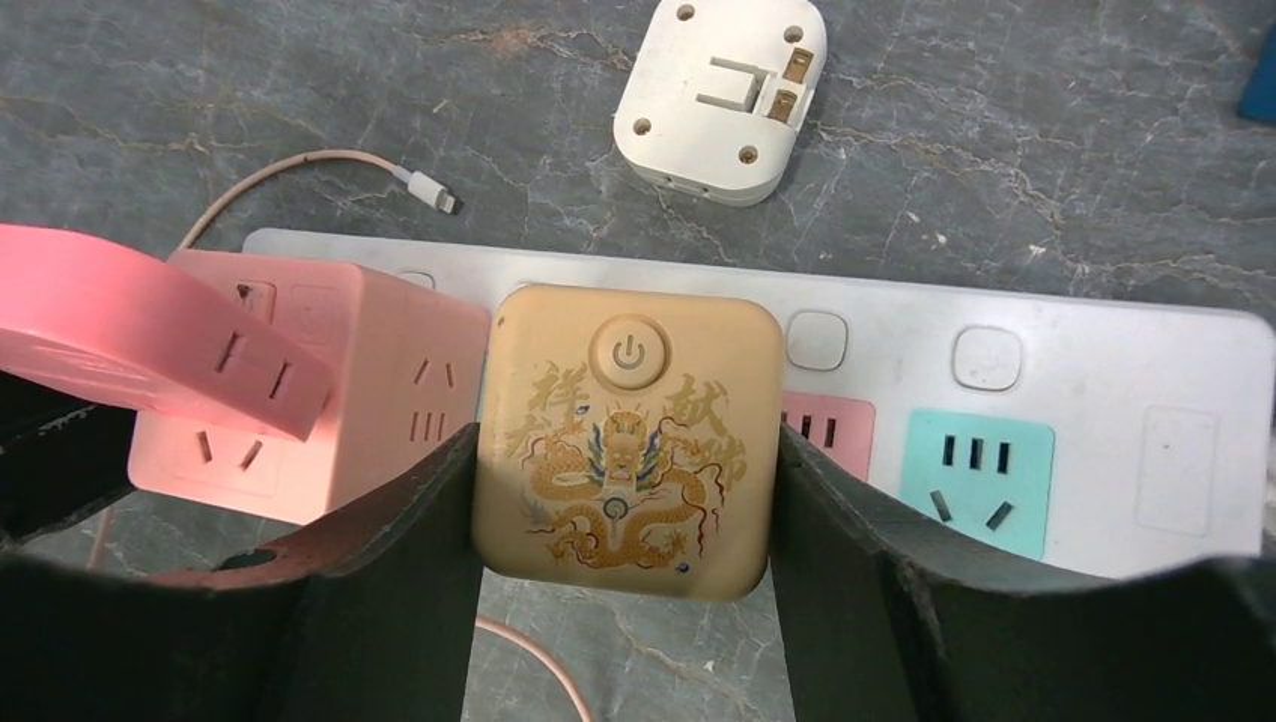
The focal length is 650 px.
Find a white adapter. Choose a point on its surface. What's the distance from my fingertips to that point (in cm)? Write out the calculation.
Where the fingertips would meet: pixel (627, 436), depth ≈ 15.0 cm
White adapter: pixel (729, 66), depth ≈ 20.4 cm
Ahead = object depth - fingertip depth = 20.4 - 15.0 = 5.4 cm
Right of the fingertips ≈ 3.1 cm
Down from the fingertips ≈ -11.0 cm
Total distance = √(ahead² + right² + down²) = √(5.4² + 3.1² + (-11.0)²) = 12.6 cm
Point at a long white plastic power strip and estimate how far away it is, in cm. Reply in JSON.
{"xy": [1141, 376], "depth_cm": 16.1}
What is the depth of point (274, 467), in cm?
14.5
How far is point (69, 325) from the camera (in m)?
0.09
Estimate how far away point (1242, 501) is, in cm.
15.4
